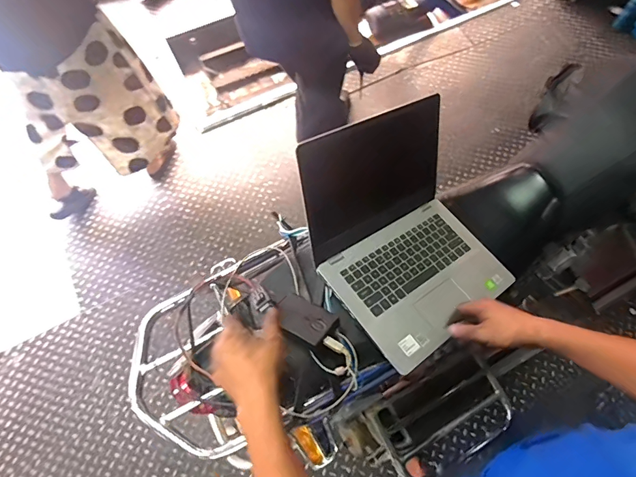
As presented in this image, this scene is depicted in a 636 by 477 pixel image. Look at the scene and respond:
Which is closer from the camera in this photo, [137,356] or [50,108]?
[137,356]

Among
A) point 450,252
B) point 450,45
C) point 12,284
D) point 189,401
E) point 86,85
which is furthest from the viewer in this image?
point 450,45

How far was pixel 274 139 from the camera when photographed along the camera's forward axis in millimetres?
2105

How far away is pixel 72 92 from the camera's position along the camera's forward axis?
149.8cm

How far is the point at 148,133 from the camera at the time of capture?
1.734 metres

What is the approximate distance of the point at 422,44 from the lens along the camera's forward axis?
2303 millimetres

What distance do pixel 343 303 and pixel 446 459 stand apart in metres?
0.996

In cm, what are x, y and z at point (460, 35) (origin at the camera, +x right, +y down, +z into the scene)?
(82.5, -116.8, 232.2)

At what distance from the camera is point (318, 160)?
76.3cm

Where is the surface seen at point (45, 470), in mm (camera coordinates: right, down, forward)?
(-954, 825, 1583)

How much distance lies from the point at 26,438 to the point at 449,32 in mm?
2731

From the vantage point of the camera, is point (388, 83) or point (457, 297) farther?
point (388, 83)

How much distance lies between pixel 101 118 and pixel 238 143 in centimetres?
66.0

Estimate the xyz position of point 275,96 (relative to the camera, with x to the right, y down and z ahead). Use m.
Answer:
(-0.204, -0.726, 2.181)

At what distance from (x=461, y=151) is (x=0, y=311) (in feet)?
7.032

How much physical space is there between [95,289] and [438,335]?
1625 mm

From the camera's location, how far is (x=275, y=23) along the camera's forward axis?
3.859 feet

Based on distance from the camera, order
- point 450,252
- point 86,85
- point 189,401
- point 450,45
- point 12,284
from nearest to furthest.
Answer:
1. point 189,401
2. point 450,252
3. point 86,85
4. point 12,284
5. point 450,45

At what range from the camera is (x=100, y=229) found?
1.985 m

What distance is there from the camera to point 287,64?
1.346 m

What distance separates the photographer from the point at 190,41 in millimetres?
2448

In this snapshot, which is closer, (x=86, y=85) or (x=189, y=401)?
(x=189, y=401)

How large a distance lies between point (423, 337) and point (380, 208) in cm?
26.9
